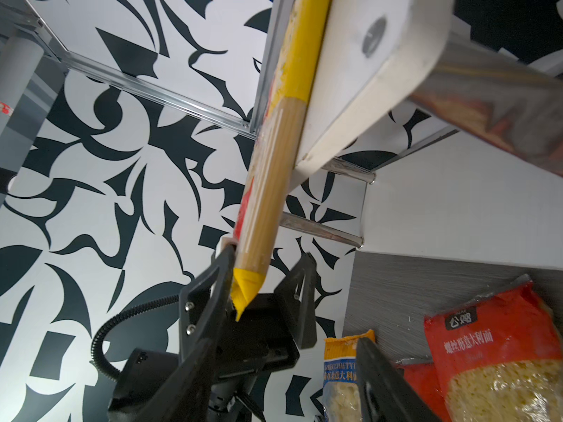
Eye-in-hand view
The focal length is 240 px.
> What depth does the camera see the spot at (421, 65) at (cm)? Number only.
7.5
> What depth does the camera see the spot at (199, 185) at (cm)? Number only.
71.5
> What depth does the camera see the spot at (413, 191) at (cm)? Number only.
45.8
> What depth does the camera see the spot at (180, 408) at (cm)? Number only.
6.5
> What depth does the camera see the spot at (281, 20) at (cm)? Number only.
40.0
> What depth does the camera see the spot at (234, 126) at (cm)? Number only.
74.5
